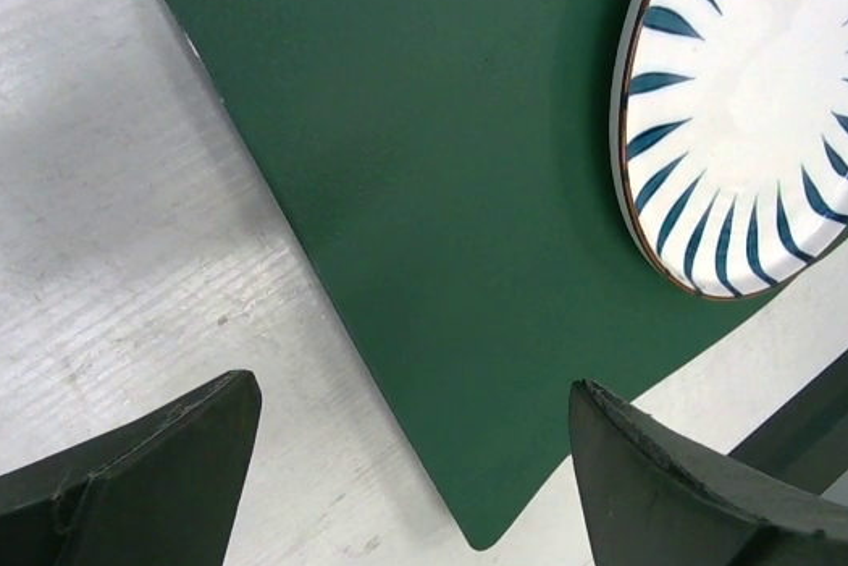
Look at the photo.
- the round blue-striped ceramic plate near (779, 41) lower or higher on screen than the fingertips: higher
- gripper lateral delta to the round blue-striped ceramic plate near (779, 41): right 15.4cm
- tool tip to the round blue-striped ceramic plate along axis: 18.9cm
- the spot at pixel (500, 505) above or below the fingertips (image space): below
